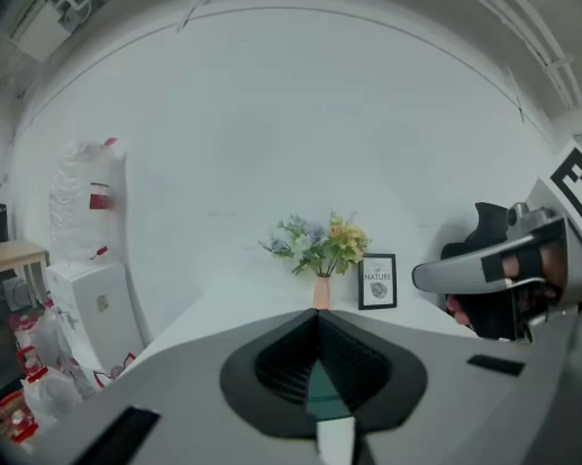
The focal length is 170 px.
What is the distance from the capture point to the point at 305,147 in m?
0.553

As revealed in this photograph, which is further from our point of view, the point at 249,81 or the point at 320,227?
the point at 249,81

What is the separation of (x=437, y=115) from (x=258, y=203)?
897 mm

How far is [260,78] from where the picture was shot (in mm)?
523

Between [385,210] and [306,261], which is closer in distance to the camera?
[306,261]

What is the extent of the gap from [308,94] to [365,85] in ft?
0.816

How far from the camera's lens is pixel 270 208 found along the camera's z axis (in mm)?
581

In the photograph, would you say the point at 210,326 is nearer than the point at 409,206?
Yes

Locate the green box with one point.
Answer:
(324, 388)

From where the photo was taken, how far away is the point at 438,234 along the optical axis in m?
0.574

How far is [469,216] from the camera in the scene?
560 millimetres

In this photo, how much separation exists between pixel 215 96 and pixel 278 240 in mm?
621

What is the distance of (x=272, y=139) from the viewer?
553 mm

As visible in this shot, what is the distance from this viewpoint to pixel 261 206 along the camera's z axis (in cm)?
58.1

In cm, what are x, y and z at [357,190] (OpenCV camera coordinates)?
(23.8, -15.2, 56.6)

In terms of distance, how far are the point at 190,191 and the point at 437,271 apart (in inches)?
27.87

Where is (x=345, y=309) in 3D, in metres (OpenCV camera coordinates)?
(0.186, 0.273, 0.547)

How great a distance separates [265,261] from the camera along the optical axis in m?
0.600
